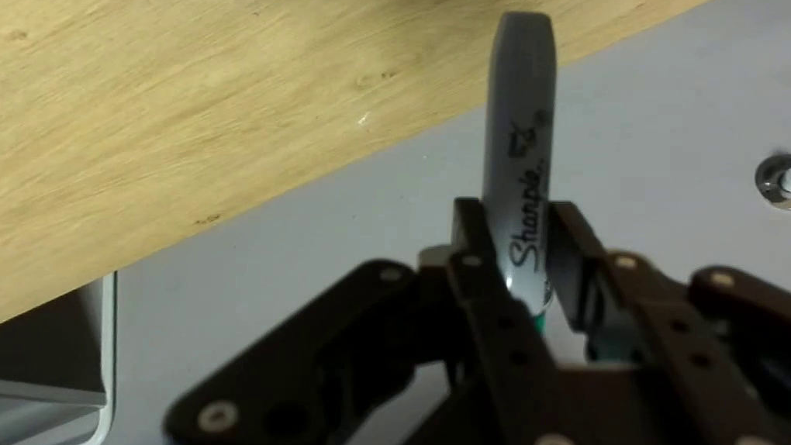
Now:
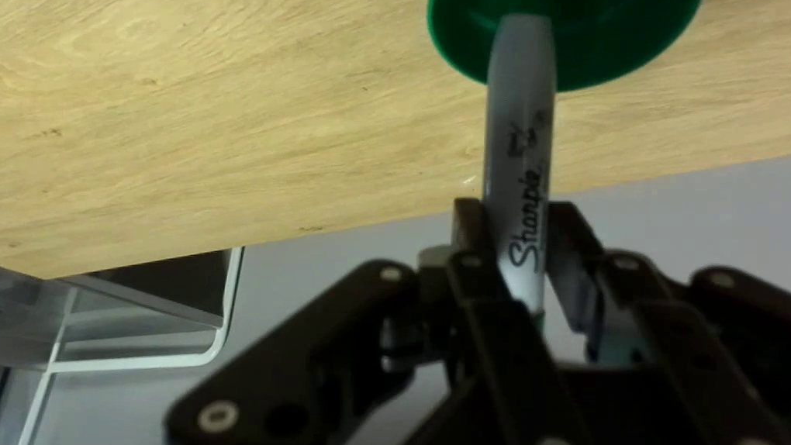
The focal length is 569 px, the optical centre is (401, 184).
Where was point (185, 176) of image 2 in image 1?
[61, 169]
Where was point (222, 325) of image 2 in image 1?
[105, 402]
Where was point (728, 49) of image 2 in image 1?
out of view
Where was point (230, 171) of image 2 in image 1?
[115, 152]
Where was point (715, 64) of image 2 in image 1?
out of view
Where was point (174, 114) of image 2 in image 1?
[48, 78]
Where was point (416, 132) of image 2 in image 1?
[310, 64]
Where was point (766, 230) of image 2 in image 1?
[611, 150]
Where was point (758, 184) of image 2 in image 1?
[594, 115]
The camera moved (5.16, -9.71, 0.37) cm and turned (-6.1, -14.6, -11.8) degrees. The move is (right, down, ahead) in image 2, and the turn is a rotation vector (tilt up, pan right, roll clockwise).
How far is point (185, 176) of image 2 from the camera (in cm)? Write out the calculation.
In image 1: (61, 169)
Lens distortion: small
Corrected for the turn = (61, 169) rotated by (6.1, 14.6, 11.8) degrees = (246, 64)
Shift in y = 64 - 176 = -112 px
Pixels from centre = 64 - 184 = -120 px
Depth = (focal length * move down - pixels from centre * move ahead) / shift = (569 * (-9.71) - (-120) * 0.37) / (-112) = (-5524.99 - (-44.4)) / (-112) = -5480.59 / (-112) = 48.9 cm
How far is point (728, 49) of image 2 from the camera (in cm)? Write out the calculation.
In image 1: out of view, so can't triangulate
Depth ≈ 31.1 cm
